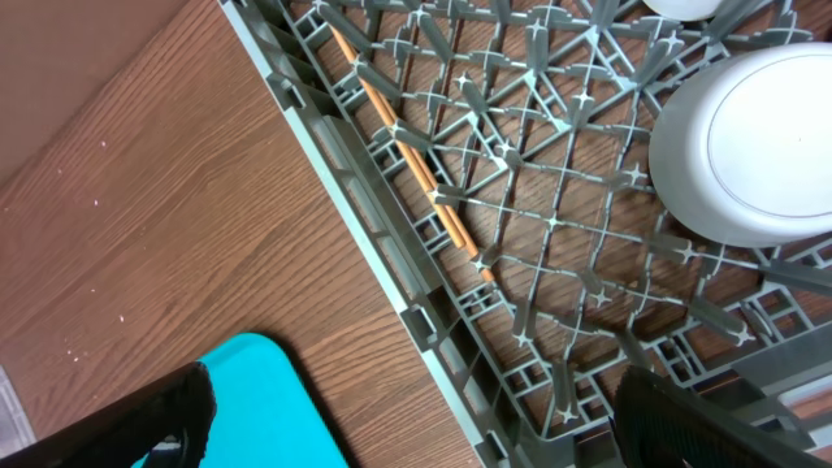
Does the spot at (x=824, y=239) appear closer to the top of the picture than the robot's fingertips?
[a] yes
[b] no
[a] yes
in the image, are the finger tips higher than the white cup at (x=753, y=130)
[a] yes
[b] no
[b] no
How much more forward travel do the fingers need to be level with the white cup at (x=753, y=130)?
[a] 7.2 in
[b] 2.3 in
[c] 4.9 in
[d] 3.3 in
[c] 4.9 in
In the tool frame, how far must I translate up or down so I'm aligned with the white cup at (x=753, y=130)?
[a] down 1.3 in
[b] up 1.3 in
[b] up 1.3 in
